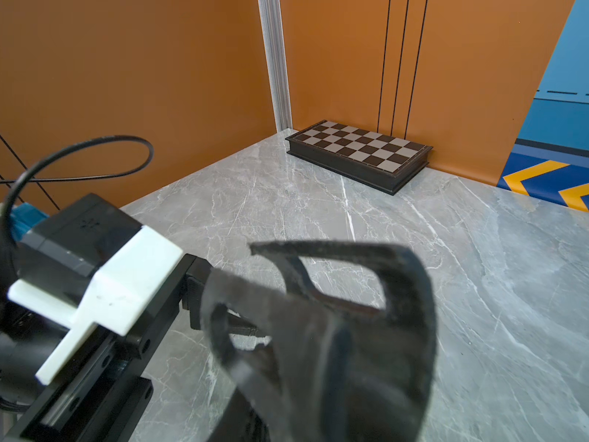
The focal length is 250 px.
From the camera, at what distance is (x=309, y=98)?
73.1 centimetres

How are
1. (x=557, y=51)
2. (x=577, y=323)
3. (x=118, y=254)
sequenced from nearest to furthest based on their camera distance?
1. (x=118, y=254)
2. (x=577, y=323)
3. (x=557, y=51)

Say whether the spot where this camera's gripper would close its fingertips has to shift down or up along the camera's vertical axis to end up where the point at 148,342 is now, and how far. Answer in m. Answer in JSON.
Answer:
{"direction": "down", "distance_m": 0.021}

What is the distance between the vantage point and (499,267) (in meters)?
0.332

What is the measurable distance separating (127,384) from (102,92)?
21.72 inches

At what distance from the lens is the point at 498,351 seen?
0.257 meters

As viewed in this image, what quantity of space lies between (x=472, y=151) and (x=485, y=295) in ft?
1.038

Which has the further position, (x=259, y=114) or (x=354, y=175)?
(x=259, y=114)

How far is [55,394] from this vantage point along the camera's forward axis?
12.3 cm

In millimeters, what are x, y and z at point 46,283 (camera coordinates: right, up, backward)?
(-89, -21, -92)

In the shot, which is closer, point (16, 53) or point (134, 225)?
point (134, 225)

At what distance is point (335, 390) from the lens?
1.85 inches

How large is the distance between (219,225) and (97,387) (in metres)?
0.335

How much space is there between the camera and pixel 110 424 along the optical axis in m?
0.147

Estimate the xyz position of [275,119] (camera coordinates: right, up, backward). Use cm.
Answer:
(-6.3, 31.4, -81.7)

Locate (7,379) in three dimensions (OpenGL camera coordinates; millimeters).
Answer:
(-148, -76, -134)

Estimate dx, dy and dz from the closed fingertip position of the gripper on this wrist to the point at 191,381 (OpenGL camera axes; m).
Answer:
(-0.113, -0.112, -0.176)

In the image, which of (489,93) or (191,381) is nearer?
(191,381)

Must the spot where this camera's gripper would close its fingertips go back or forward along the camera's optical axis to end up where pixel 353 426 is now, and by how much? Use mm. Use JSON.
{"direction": "back", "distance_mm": 47}

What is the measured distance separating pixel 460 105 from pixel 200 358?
590 millimetres

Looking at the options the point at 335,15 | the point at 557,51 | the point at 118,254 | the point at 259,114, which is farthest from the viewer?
the point at 259,114

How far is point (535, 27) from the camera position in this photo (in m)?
0.357

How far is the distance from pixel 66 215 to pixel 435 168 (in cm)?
63.4

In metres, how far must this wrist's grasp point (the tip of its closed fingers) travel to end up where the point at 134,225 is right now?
0.086

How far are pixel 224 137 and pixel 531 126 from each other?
68.7 cm

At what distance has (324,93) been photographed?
2.243 ft

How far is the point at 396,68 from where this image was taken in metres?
0.522
